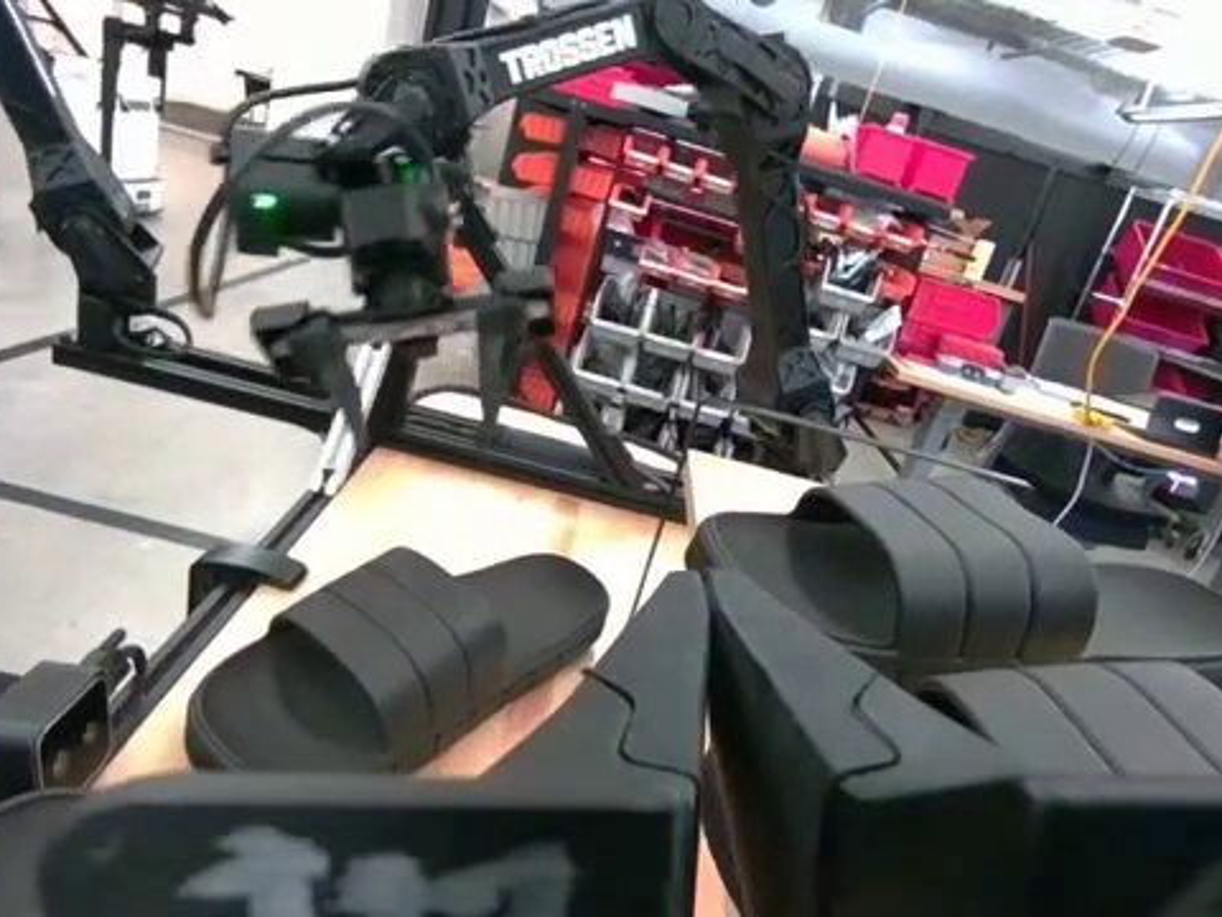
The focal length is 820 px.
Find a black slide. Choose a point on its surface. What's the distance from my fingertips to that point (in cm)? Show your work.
Where the fingertips would meet: pixel (700, 600), depth ≈ 10.9 cm
Black slide: pixel (398, 653), depth ≈ 37.4 cm
Forward = object depth - fingertip depth = 37.4 - 10.9 = 26.5 cm
Right of the fingertips ≈ -11.2 cm
Down from the fingertips ≈ 7.0 cm
Total distance = sqrt(forward^2 + right^2 + down^2) = sqrt(26.5^2 + (-11.2)^2 + 7.0^2) = 29.6 cm
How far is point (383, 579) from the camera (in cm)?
41.1
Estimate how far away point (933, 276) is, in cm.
222.5
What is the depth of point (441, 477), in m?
0.680
